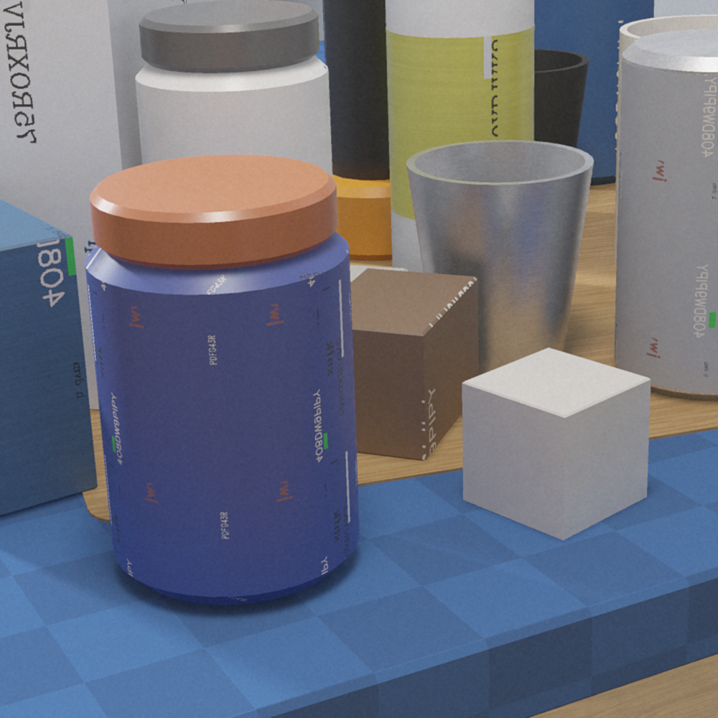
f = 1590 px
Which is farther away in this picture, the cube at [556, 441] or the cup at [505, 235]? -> cup
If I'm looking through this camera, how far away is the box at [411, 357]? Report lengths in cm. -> 51.4
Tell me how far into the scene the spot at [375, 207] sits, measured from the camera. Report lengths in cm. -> 72.4
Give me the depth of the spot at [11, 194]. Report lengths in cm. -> 55.2
